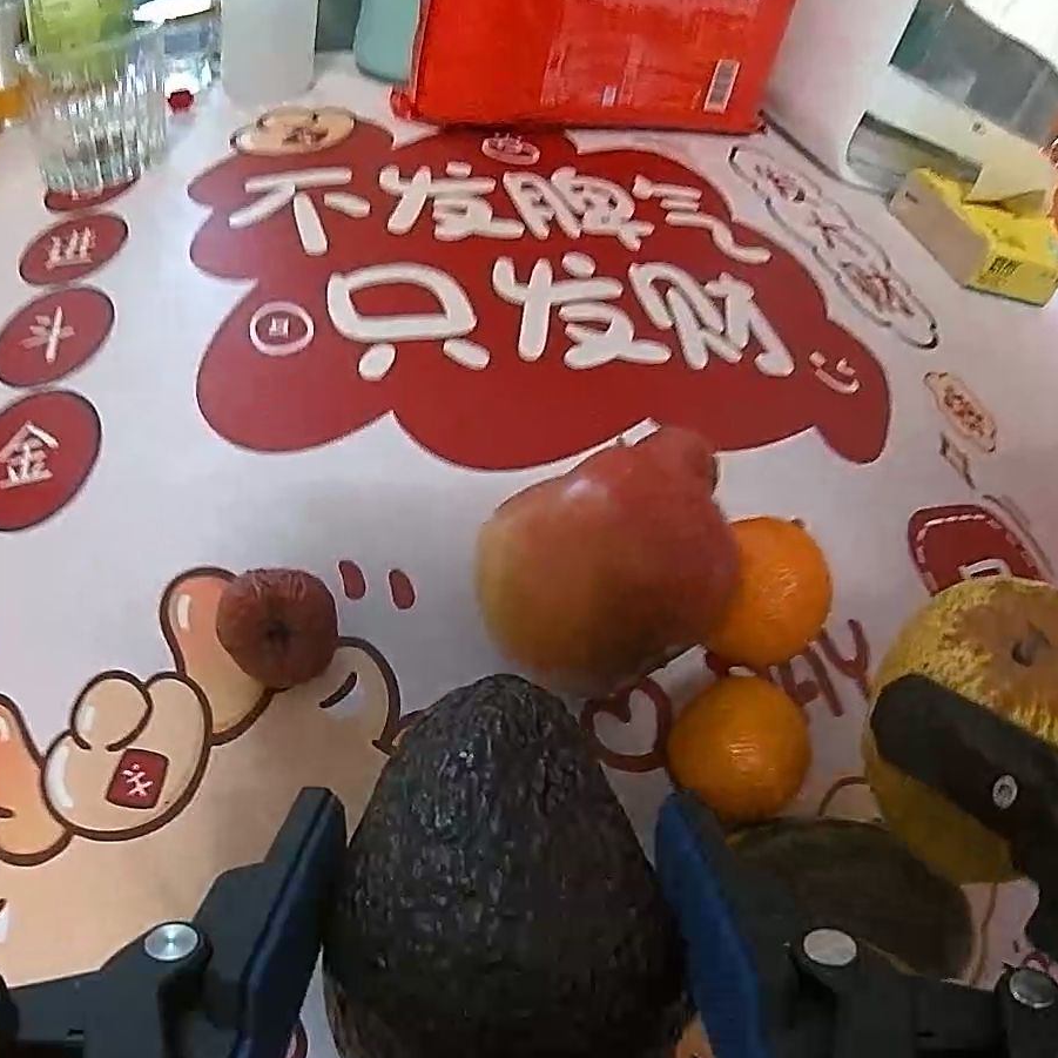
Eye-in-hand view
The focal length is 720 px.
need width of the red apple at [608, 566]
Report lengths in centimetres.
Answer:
6.5
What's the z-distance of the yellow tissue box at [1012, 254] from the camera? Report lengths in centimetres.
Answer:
36.9
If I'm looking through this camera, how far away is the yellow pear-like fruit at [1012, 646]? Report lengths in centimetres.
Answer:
12.3
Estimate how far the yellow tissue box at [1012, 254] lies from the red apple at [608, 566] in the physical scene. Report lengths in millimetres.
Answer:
482
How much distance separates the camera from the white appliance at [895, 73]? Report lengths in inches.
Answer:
13.1
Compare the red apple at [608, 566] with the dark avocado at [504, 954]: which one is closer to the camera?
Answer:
dark avocado
